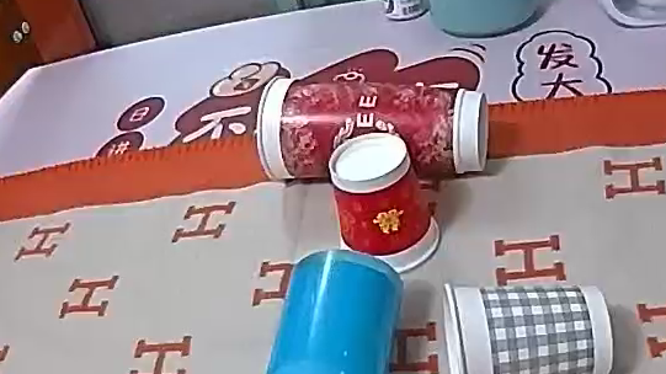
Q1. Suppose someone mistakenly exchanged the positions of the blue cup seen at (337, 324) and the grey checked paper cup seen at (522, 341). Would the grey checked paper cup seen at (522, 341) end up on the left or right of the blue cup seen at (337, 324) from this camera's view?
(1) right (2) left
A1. (2) left

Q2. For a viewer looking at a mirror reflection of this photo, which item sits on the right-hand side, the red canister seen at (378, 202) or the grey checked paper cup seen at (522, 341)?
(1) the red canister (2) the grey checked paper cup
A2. (1) the red canister

